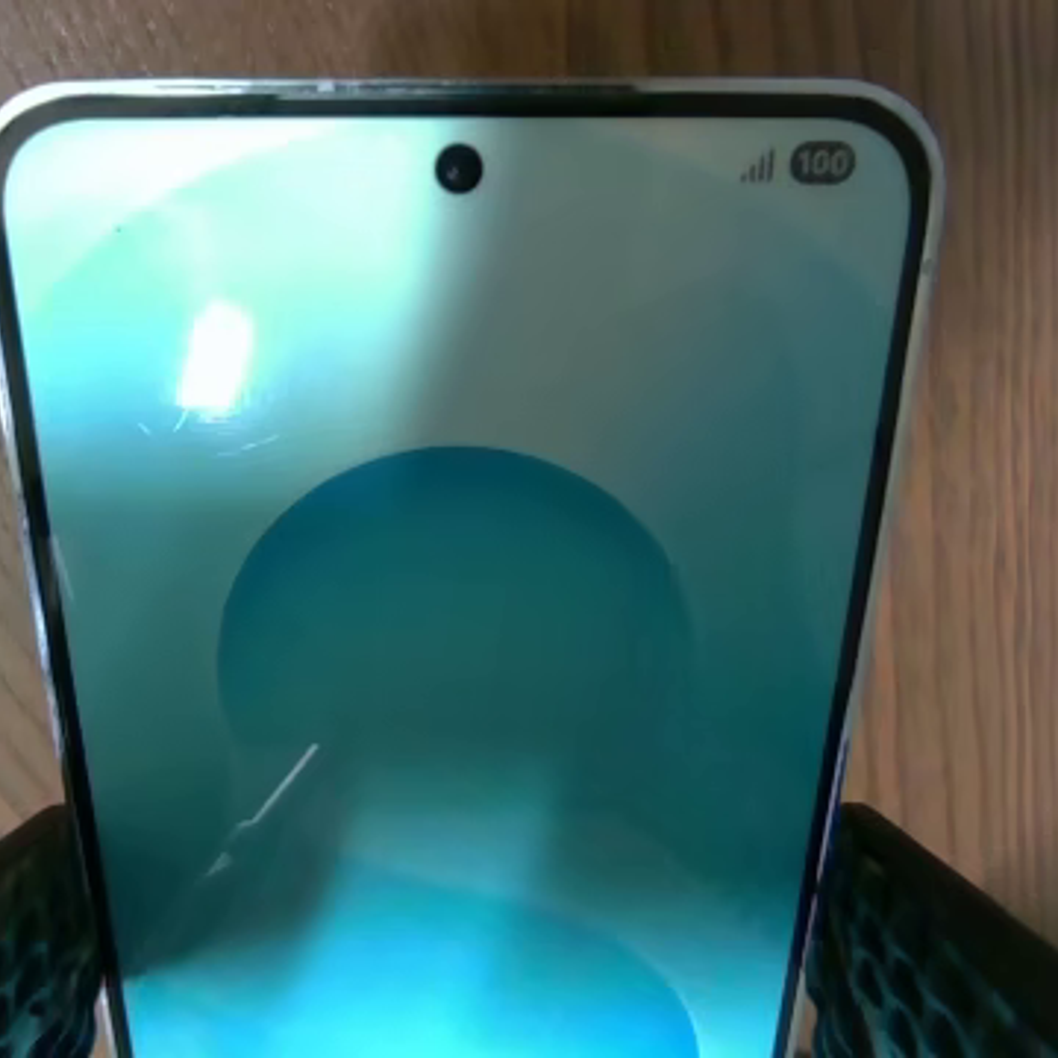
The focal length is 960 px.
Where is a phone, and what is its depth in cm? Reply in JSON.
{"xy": [459, 342], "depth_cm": 7.3}
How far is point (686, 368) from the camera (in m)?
0.074
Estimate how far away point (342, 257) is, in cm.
7.1
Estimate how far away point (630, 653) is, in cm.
8.2
